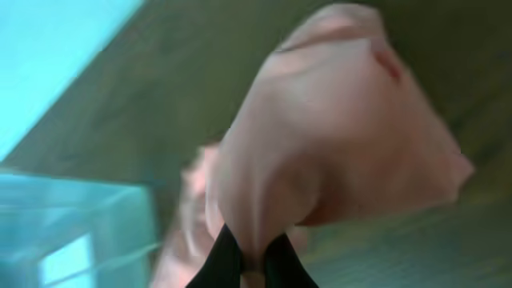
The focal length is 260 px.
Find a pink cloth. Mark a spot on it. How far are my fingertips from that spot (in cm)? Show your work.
Where the fingertips would meet: at (253, 238), depth ≈ 9.5 cm
Pink cloth: at (336, 136), depth ≈ 16.2 cm
Forward = object depth - fingertip depth = 16.2 - 9.5 = 6.7 cm
Right of the fingertips ≈ 5.2 cm
Down from the fingertips ≈ -3.9 cm
Straight-line distance = sqrt(forward^2 + right^2 + down^2) = sqrt(6.7^2 + 5.2^2 + (-3.9)^2) = 9.3 cm
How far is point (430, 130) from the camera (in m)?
0.154
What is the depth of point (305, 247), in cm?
18.6
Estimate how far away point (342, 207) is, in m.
0.168
